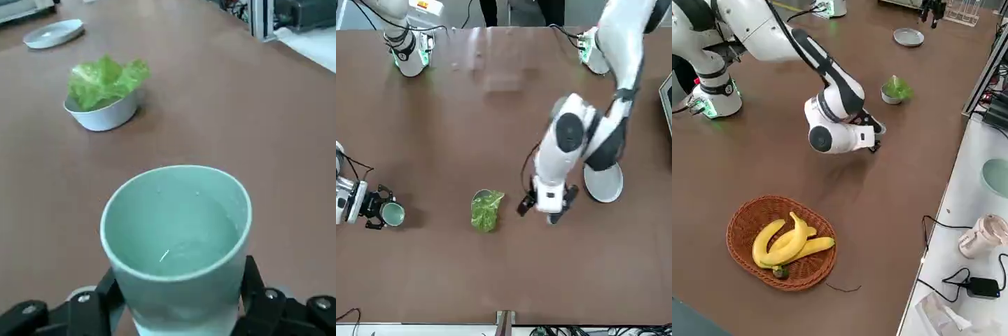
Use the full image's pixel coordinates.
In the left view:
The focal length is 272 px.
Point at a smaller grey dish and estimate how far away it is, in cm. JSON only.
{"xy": [104, 120], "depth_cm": 41.6}
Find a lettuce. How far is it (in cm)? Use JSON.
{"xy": [103, 80], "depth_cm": 44.1}
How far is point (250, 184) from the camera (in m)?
0.31
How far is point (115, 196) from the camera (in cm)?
13.2
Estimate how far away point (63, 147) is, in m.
0.43
